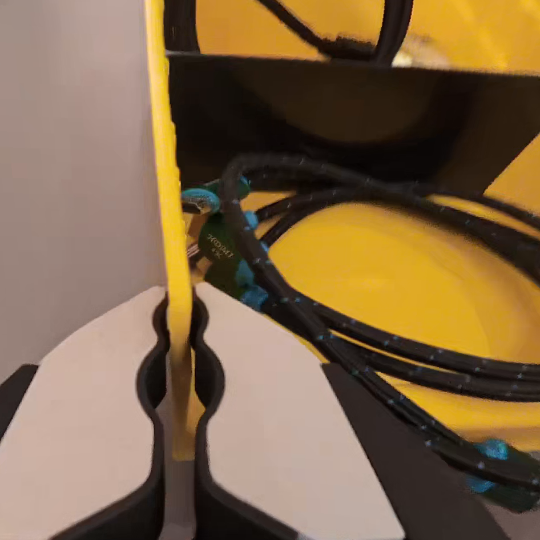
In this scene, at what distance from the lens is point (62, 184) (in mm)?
241

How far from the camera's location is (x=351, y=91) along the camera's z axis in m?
0.224

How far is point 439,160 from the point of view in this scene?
27.0 cm

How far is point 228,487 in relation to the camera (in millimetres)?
66

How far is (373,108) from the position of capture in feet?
0.770

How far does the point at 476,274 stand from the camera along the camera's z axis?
26.2 centimetres

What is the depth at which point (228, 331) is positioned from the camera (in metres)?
0.104
